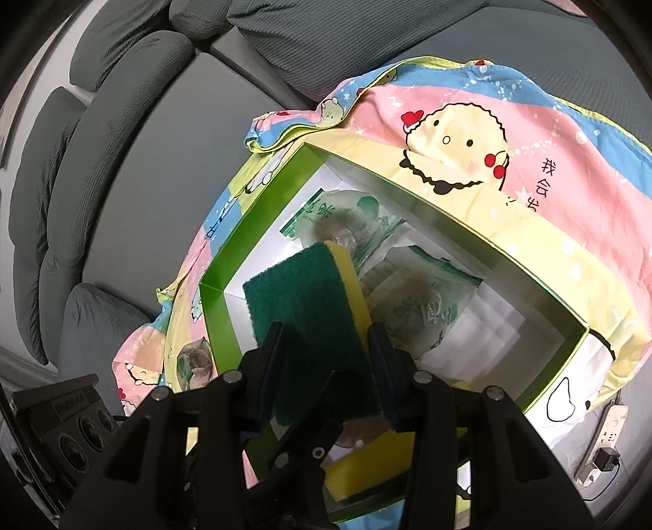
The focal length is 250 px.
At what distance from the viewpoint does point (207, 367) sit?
12.74 inches

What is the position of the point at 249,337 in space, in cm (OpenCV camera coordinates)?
(-8.5, 7.7, 25.5)

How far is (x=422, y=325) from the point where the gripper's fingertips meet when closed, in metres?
0.05

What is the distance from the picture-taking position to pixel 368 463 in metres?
0.10

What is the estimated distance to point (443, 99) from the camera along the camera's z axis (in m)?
0.23

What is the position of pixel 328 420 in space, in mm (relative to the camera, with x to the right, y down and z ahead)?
(0, 59, 83)

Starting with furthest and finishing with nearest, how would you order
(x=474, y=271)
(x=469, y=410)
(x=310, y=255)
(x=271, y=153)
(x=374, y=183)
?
(x=271, y=153) > (x=374, y=183) > (x=474, y=271) > (x=310, y=255) > (x=469, y=410)

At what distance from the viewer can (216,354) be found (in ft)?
0.65

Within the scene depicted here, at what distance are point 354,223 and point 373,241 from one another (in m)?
0.02

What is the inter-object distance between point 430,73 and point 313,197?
260 mm

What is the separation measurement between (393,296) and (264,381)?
0.09 meters

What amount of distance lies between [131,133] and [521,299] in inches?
29.59

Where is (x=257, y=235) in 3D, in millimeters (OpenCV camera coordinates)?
(-79, -35, 273)

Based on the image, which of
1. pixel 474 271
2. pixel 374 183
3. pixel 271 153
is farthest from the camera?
pixel 271 153

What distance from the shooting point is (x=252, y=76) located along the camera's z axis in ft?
1.48

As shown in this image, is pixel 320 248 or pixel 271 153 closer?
pixel 320 248

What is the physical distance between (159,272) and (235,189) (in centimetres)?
35.3

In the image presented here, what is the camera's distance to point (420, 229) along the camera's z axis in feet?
0.61

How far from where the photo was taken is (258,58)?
429mm

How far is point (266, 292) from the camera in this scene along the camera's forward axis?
13.6 cm

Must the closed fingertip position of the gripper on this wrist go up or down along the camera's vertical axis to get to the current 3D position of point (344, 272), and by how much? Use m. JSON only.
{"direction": "up", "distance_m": 0.033}

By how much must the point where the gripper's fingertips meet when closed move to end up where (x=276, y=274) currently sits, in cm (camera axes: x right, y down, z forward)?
(-2.9, -3.2, 0.5)

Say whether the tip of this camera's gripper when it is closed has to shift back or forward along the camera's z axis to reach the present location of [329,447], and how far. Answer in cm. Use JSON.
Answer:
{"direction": "back", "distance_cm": 5.2}

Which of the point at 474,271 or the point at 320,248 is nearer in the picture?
the point at 320,248

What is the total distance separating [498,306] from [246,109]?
612mm

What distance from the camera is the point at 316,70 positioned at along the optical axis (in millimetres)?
366

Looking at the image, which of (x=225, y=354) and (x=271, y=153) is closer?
(x=225, y=354)
